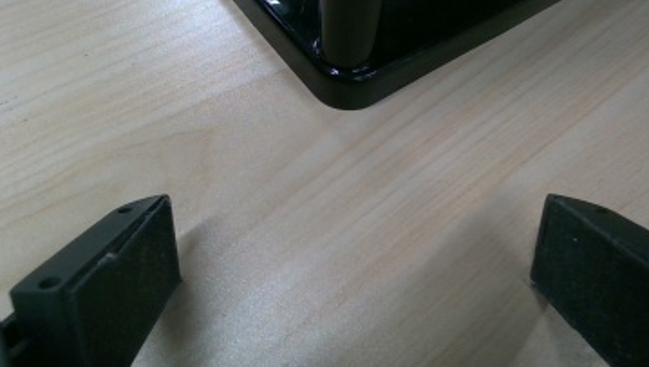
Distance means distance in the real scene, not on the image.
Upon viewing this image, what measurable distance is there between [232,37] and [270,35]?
1.5cm

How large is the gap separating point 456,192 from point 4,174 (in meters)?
0.128

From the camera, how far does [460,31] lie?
0.411ft

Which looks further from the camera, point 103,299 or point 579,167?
point 579,167

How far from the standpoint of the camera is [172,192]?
10.8cm

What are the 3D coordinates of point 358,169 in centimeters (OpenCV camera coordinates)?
(1.0, -0.4, 11.3)

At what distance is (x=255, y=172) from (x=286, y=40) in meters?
0.044

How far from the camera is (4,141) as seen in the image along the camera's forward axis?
4.49 inches

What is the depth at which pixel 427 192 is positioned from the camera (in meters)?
0.110

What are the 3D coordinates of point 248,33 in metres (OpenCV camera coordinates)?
(-0.027, -0.052, 0.136)

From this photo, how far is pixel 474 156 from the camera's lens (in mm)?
116

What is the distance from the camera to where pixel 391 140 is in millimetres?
118

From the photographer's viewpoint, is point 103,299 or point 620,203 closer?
point 103,299

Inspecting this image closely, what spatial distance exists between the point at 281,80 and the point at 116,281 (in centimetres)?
8.3

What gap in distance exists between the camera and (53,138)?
115 mm

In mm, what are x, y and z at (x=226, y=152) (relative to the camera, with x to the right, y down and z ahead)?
(-29, -9, 114)

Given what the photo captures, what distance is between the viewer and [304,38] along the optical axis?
0.120 meters

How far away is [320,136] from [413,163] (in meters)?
0.028

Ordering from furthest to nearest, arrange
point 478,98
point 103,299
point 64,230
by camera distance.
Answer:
point 478,98, point 64,230, point 103,299

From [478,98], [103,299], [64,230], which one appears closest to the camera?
[103,299]

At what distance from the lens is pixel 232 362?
8.9 centimetres

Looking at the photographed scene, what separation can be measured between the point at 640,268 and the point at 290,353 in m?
0.070

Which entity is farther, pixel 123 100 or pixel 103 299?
pixel 123 100
